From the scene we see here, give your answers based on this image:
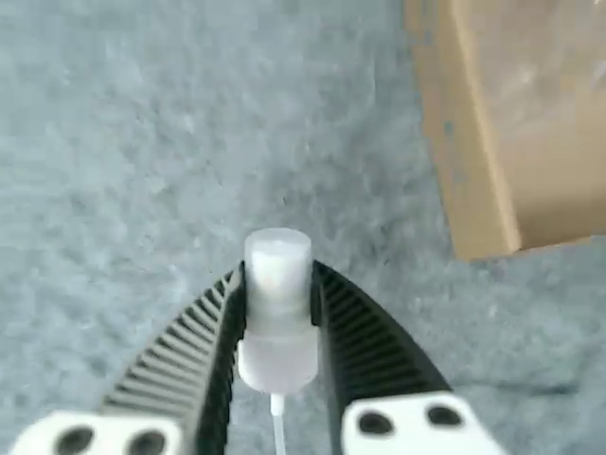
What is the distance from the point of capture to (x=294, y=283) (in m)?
0.122

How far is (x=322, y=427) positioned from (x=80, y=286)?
12.9 centimetres

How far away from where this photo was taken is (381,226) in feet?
0.690

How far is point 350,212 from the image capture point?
211 mm

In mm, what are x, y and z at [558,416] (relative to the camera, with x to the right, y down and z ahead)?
(120, 87, 200)

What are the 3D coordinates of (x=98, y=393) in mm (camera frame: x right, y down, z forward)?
(-91, 74, 193)

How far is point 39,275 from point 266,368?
0.436ft

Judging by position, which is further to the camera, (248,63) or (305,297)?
(248,63)

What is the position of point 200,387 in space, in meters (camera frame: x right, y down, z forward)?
(-0.020, 0.031, 0.084)

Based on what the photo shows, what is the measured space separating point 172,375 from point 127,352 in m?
0.124

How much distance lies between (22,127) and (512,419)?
10.74 inches

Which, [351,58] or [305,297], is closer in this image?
[305,297]

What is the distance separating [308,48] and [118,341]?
0.171 metres

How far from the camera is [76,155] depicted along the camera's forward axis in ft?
0.687

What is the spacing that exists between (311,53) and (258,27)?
3.0 centimetres

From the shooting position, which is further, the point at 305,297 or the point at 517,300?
the point at 517,300

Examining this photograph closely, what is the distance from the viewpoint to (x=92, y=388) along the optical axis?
193 mm

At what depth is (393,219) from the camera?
8.31 inches

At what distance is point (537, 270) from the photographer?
0.689ft

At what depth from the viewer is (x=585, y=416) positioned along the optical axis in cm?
20.0

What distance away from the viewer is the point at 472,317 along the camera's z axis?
0.205 metres
